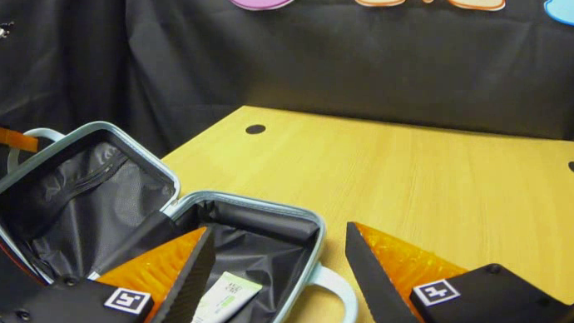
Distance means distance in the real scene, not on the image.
Length of the straight line joining point (128, 67) and point (189, 180)?

612 mm

When you look at this photo, can you tell me which of the two, point (157, 171) or point (189, 180), is positioned farther away from the camera that took it?

Point (189, 180)

what's the real distance point (157, 171) to point (255, 156)

248 mm

depth of point (128, 67)

805 mm

What's the as-the-crow-flies distance from point (110, 7) to point (373, 77)?

914 mm

Checking: how far is point (255, 156) from my camera right now?

635 mm

